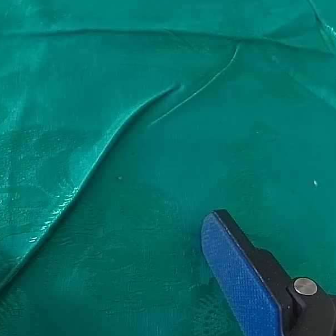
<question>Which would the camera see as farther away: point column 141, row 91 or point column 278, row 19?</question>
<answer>Point column 278, row 19 is further away.</answer>
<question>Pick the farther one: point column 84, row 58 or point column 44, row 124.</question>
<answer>Point column 84, row 58 is the more distant one.</answer>
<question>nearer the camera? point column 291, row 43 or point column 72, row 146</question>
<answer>That would be point column 72, row 146.</answer>
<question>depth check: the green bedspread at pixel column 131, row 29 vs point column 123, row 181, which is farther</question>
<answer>That's the green bedspread at pixel column 131, row 29.</answer>
